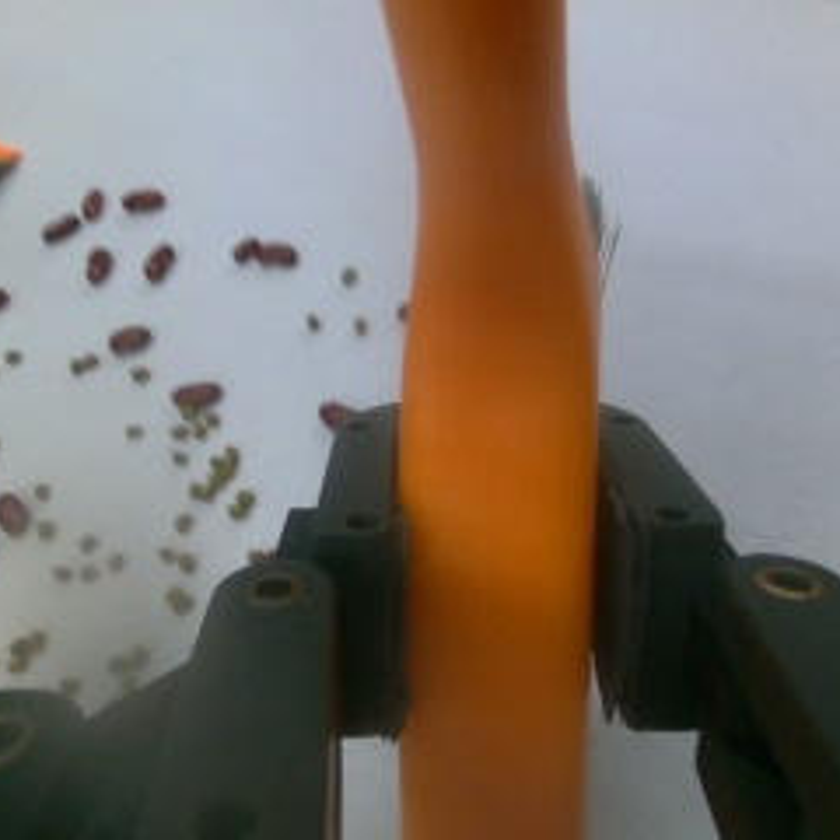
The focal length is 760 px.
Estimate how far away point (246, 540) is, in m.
0.216
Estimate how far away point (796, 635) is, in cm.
6.1
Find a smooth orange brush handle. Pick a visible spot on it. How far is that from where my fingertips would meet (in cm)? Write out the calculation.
Where the fingertips would meet: pixel (475, 463), depth ≈ 11.2 cm
Smooth orange brush handle: pixel (502, 334), depth ≈ 8.2 cm
Ahead = object depth − fingertip depth = 8.2 − 11.2 = -3.0 cm
Right of the fingertips ≈ 0.1 cm
Down from the fingertips ≈ -1.6 cm
Distance = √(ahead² + right² + down²) = √((-3.0)² + 0.1² + (-1.6)²) = 3.4 cm
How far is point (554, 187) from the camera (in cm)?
8.5
